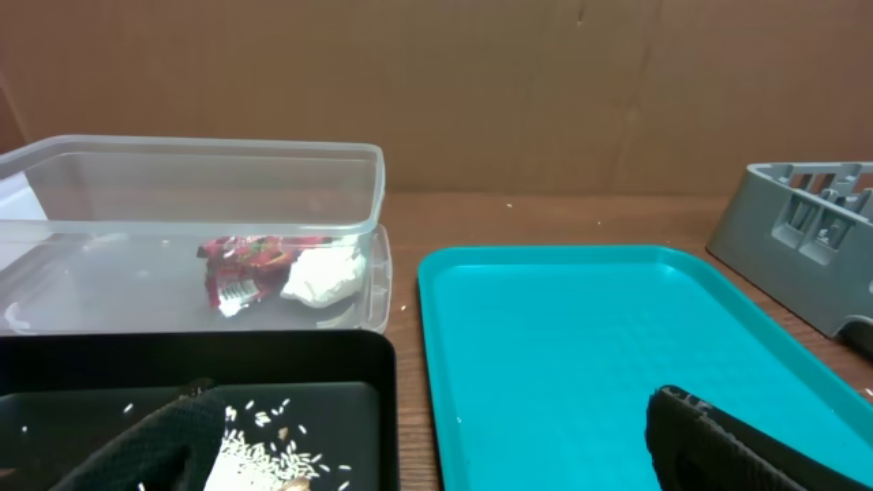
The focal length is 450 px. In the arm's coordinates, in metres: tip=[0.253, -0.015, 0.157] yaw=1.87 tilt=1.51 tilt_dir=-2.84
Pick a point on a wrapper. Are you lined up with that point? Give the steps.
Wrapper: at (246, 266)
Spot straight below the gripper: below the image
Gap right in the image ≈ -0.131 m
Gap up in the image ≈ 0.204 m
Image right, in the arm's axes = (cos(yaw), sin(yaw)) = (cos(1.87), sin(1.87)) = (-0.295, 0.956)
Image up, in the arm's axes = (-sin(yaw), cos(yaw)) = (-0.956, -0.295)
Move = gap right × image right + gap up × image up = -0.131 × (-0.295, 0.956) + 0.204 × (-0.956, -0.295) = (-0.156, -0.185) m
New position = tip + move = (0.253, -0.015) + (-0.156, -0.185) = (0.097, -0.200) m
Length of the move = √((-0.156)² + (-0.185)²) = 0.242 m
Lined up (within 0.02 m)? 0.242 ≥ 0.02, so no
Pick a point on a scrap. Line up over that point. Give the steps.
Scrap: at (325, 277)
Spot straight below the gripper: below the image
Gap right in the image ≈ -0.081 m
Gap up in the image ≈ 0.226 m
Image right, in the arm's axes = (cos(yaw), sin(yaw)) = (cos(1.87), sin(1.87)) = (-0.295, 0.956)
Image up, in the arm's axes = (-sin(yaw), cos(yaw)) = (-0.956, -0.295)
Move = gap right × image right + gap up × image up = -0.081 × (-0.295, 0.956) + 0.226 × (-0.956, -0.295) = (-0.192, -0.144) m
New position = tip + move = (0.253, -0.015) + (-0.192, -0.144) = (0.061, -0.159) m
Length of the move = √((-0.192)² + (-0.144)²) = 0.240 m
Lined up already (within 0.02 m)? 0.240 ≥ 0.02, so no
